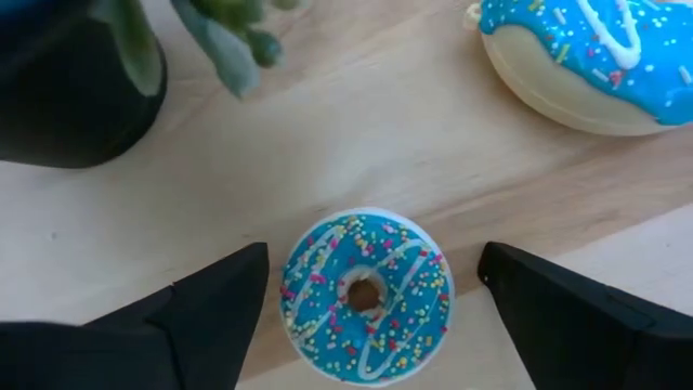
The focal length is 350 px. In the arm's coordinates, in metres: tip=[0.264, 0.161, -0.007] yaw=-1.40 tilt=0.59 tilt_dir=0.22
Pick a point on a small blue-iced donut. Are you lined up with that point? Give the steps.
Small blue-iced donut: pixel (364, 295)
Spot straight below the gripper: (381, 260)
Offset right in the picture ~ -0.005 m
Offset up in the picture ~ -0.010 m
Picture right, in the arm's axes = (cos(yaw), sin(yaw)) = (cos(-1.40), sin(-1.40)) = (0.170, -0.985)
Picture up, in the arm's axes = (-sin(yaw), cos(yaw)) = (0.985, 0.170)
Move = offset right * picture right + offset up * picture up = -0.005 * (0.170, -0.985) + (-0.010) * (0.985, 0.170) = (-0.011, 0.003) m
Goal = tip + move = (0.264, 0.161) + (-0.011, 0.003) = (0.253, 0.164) m
Length of the move = sqrt((-0.011)**2 + 0.003**2) = 0.011 m
Lined up (within 0.02 m)? 0.011 < 0.02, so yes
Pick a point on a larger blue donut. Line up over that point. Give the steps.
Larger blue donut: pixel (590, 54)
Spot straight below the gripper: (381, 260)
Offset right in the picture ~ 0.063 m
Offset up in the picture ~ 0.060 m
Picture right, in the arm's axes = (cos(yaw), sin(yaw)) = (cos(-1.40), sin(-1.40)) = (0.170, -0.985)
Picture up, in the arm's axes = (-sin(yaw), cos(yaw)) = (0.985, 0.170)
Move = offset right * picture right + offset up * picture up = 0.063 * (0.170, -0.985) + 0.060 * (0.985, 0.170) = (0.070, -0.052) m
Goal = tip + move = (0.264, 0.161) + (0.070, -0.052) = (0.334, 0.109) m
Length of the move = sqrt(0.070**2 + (-0.052)**2) = 0.087 m
Lined up before moving (within 0.02 m)? 0.087 >= 0.02, so no
